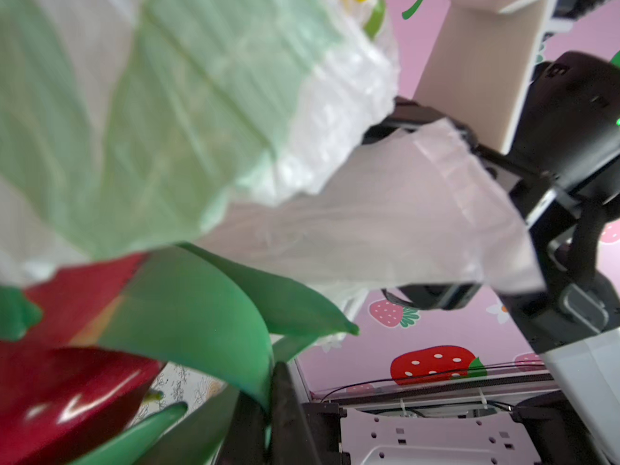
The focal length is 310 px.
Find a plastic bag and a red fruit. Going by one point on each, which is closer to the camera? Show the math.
Plastic bag: at (94, 71), depth ≈ 4.4 cm
Red fruit: at (451, 362), depth ≈ 65.3 cm
Comparison: 4.4 < 65.3
Answer: plastic bag
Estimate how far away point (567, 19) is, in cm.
12.7
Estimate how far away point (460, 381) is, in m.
0.65
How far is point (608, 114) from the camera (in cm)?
16.1
